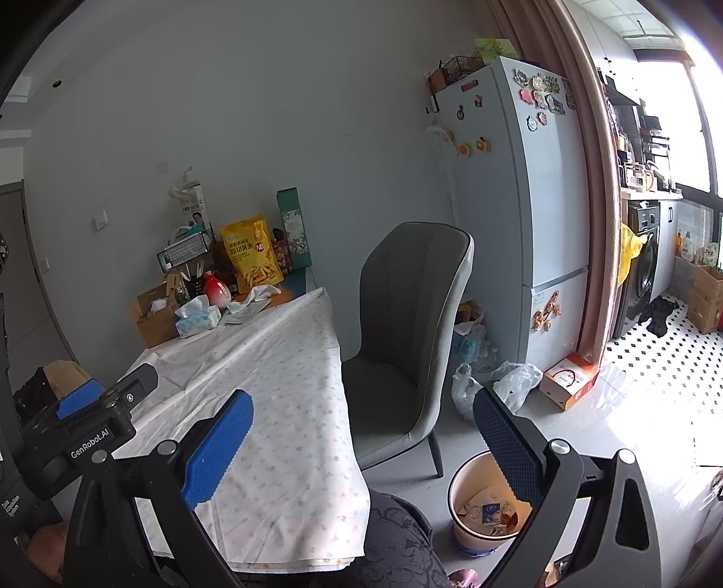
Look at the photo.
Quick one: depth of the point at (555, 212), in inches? 31.6 in
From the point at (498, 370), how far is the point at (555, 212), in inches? 26.8 in
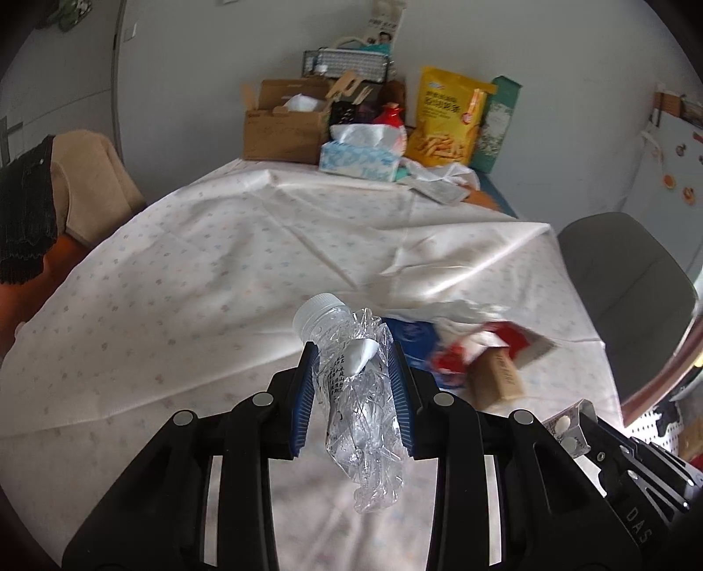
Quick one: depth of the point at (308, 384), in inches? 3.7 in
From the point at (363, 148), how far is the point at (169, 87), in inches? 44.5 in
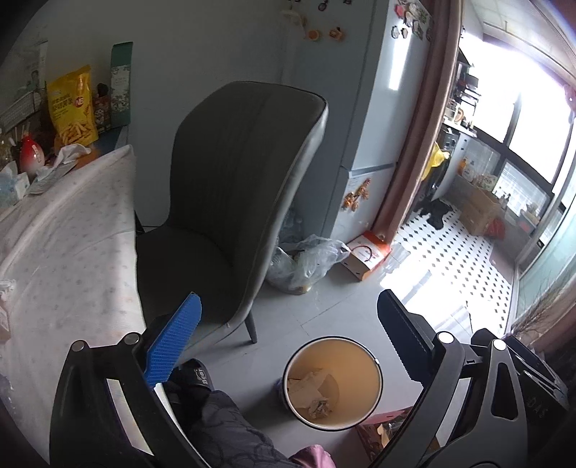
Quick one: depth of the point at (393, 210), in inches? 47.2 in
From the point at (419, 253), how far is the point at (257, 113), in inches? 58.1 in
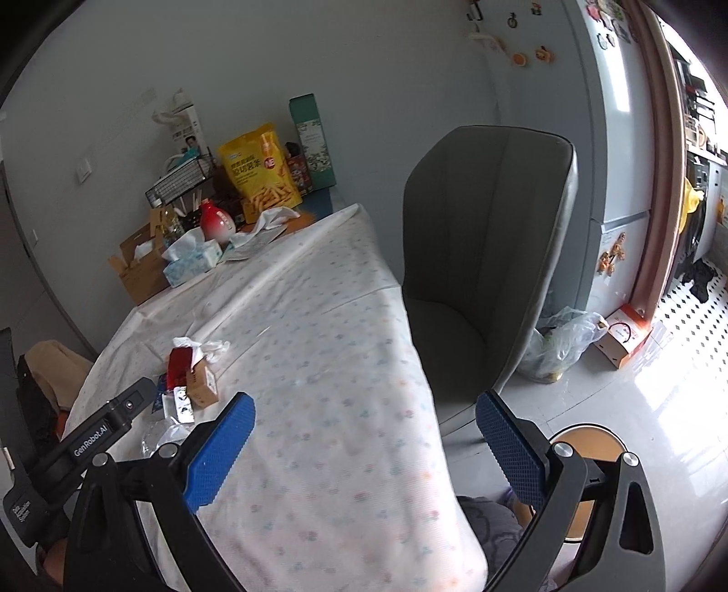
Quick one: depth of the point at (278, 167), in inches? 28.6 in
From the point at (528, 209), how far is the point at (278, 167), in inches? 27.0 in
